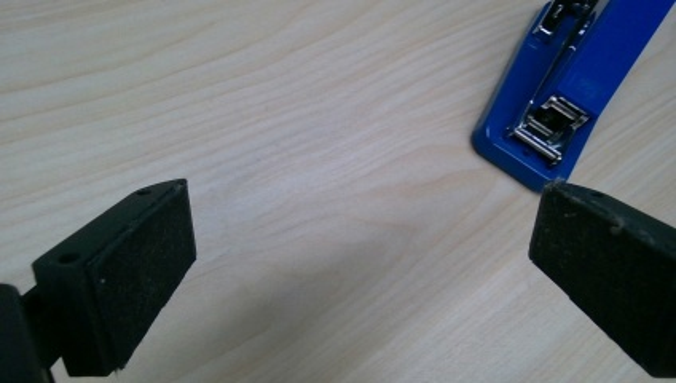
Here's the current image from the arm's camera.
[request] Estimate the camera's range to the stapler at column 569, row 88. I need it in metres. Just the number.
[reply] 0.150
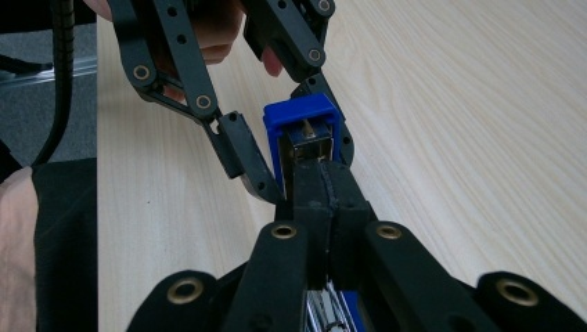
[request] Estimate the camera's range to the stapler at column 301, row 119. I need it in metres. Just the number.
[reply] 0.109
